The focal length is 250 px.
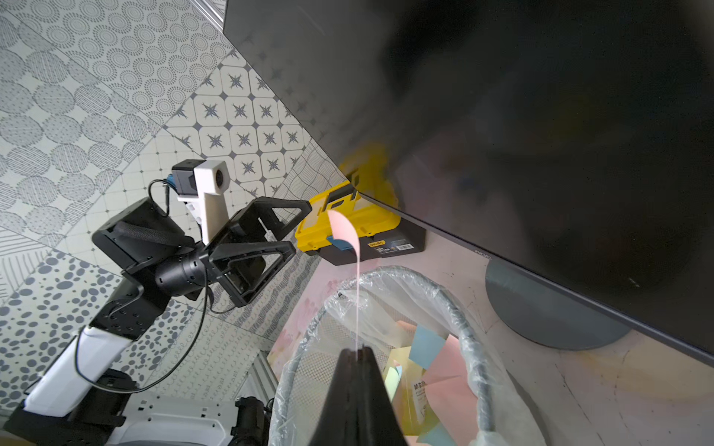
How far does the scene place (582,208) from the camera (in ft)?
0.479

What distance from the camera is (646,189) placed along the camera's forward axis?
0.112 m

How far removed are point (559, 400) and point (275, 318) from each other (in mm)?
802

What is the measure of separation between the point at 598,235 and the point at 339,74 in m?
0.223

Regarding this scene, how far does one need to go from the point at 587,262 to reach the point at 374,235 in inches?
16.96

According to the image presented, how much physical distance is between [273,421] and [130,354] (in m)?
0.660

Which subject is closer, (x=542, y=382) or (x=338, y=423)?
(x=338, y=423)

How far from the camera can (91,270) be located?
0.613 metres

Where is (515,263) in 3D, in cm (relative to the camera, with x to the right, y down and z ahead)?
(17.6, 4.6, 27.2)

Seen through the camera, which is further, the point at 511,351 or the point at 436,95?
the point at 511,351

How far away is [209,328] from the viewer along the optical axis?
0.778 metres

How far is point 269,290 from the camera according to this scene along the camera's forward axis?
34.62 inches

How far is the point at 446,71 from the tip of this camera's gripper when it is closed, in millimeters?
143

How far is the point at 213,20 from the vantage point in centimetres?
71.3

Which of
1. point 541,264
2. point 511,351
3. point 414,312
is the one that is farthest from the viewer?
point 511,351

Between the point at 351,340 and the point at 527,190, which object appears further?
the point at 351,340

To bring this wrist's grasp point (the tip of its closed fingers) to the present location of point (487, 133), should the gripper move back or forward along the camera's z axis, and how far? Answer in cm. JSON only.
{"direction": "forward", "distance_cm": 5.7}

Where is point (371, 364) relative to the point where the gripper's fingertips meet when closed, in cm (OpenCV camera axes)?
(0.5, -0.6, -1.3)

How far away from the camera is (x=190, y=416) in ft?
1.548

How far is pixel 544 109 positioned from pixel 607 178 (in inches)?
1.80

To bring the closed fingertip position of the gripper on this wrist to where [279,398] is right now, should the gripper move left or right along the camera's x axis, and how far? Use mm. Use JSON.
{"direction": "left", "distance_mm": 87}

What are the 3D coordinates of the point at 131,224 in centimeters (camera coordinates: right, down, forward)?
(-24.5, 0.7, 27.5)

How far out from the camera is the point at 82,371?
0.361 metres

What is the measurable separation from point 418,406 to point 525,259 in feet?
0.628

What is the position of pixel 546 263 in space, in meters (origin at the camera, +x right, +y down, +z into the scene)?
(0.174, 0.038, 0.225)

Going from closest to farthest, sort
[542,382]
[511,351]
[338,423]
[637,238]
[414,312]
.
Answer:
[338,423] → [637,238] → [414,312] → [542,382] → [511,351]

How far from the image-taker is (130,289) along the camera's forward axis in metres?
0.326
